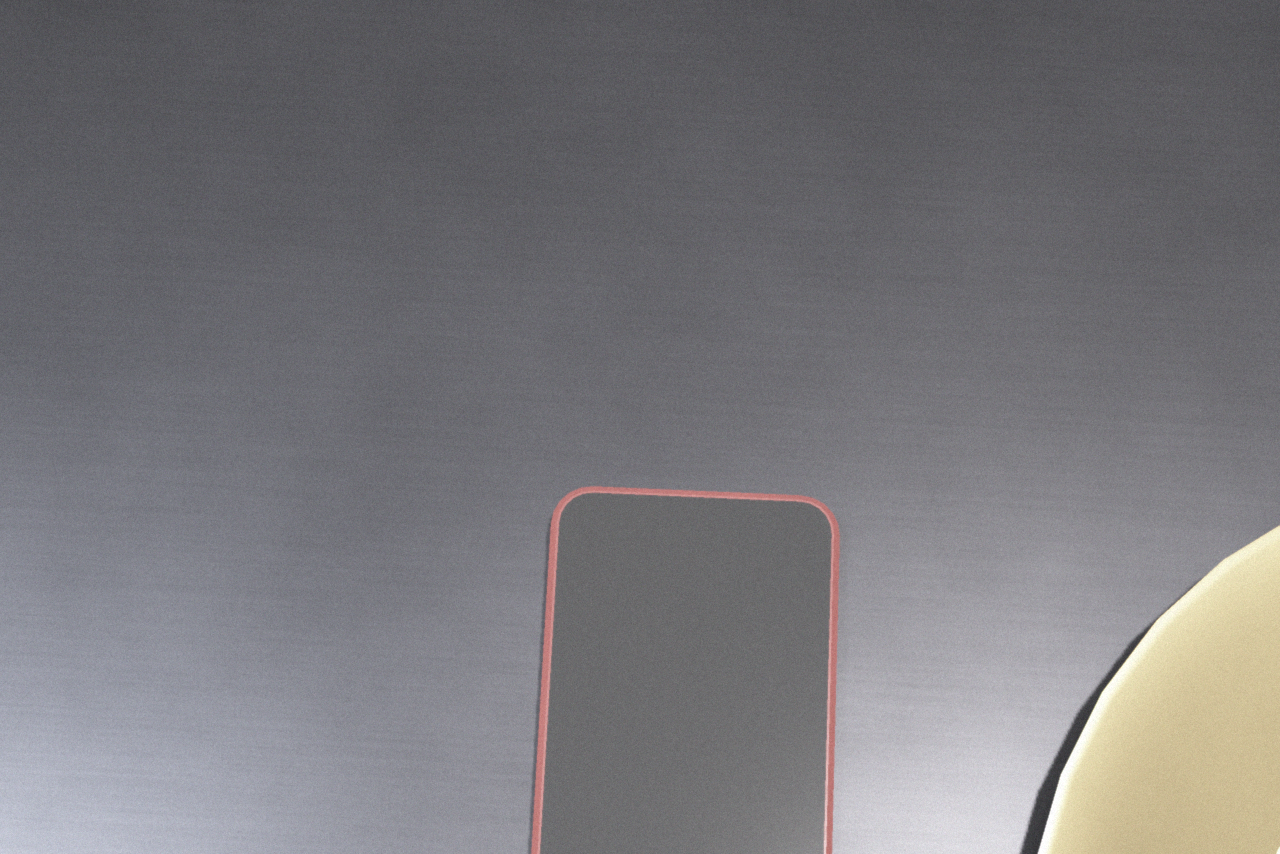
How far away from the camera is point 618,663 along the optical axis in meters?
0.590

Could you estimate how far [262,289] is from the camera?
62.7 cm

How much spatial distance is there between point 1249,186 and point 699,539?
6.61 inches

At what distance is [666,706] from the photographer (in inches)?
23.09

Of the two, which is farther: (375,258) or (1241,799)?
(375,258)

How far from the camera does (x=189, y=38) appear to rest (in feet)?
2.125

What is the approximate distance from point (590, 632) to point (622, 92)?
0.143 meters

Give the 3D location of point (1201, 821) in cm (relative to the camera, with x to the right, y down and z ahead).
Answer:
(12.8, 9.0, 57.6)

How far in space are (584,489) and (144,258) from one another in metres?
0.127

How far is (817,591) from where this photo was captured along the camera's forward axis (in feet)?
1.951

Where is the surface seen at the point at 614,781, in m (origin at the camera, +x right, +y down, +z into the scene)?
(-0.006, 0.082, 0.581)

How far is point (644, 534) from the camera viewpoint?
0.599 meters

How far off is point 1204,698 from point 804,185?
16.1 centimetres

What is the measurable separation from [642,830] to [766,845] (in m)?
0.029

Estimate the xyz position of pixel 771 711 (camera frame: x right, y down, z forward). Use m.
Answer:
(0.031, 0.066, 0.586)

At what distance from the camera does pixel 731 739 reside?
58.4 cm

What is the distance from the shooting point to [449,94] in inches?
25.30

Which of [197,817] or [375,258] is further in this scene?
[375,258]

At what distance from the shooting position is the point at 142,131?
0.640 m

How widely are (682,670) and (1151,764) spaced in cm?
11.0
